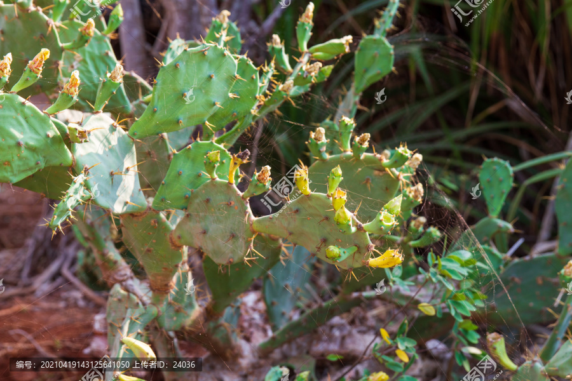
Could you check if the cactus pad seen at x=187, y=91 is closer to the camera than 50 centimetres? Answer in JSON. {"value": false}
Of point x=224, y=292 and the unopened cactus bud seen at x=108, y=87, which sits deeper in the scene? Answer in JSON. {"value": "point x=224, y=292"}
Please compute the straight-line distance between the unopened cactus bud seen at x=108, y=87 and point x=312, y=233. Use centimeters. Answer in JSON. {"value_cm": 35.8}
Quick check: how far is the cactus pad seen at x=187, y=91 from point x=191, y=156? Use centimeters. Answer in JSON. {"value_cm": 9.7}
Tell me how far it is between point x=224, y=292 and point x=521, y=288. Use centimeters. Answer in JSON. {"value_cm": 62.1}
